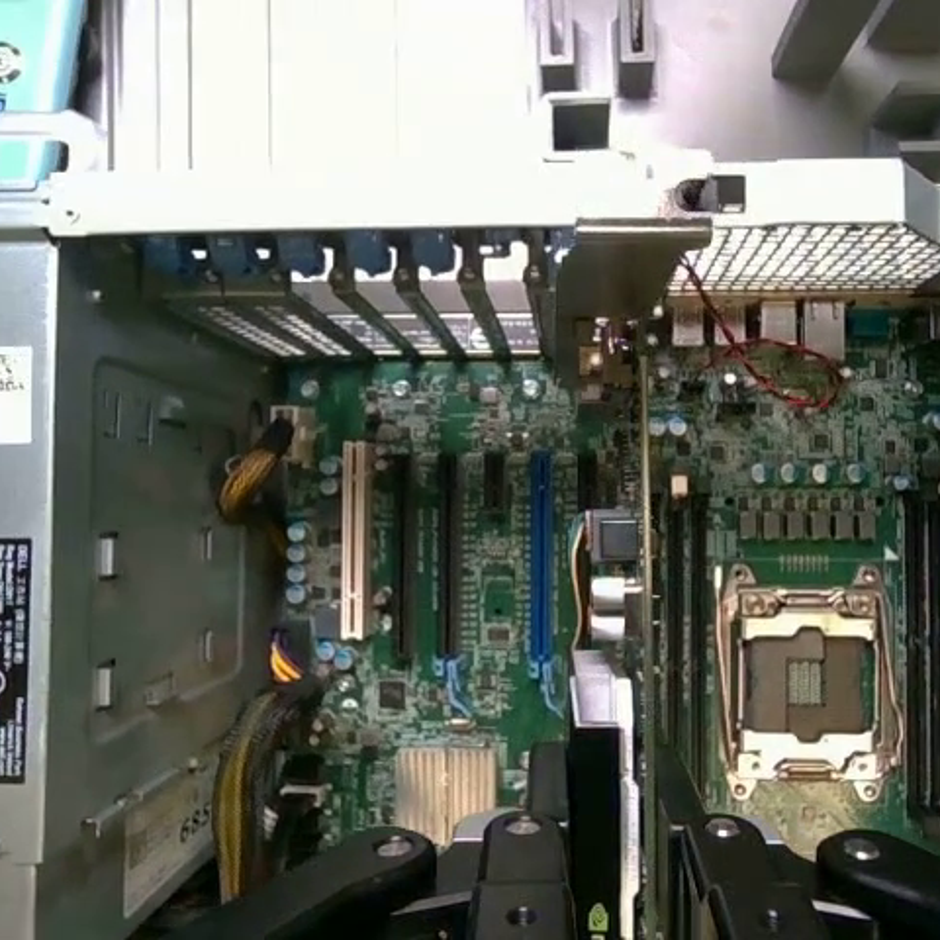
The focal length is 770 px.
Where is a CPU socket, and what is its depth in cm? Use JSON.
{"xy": [805, 666], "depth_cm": 33.7}
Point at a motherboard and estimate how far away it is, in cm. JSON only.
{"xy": [831, 533], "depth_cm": 33.9}
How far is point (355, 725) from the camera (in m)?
0.344
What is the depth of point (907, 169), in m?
0.196
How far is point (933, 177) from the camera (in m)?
0.343
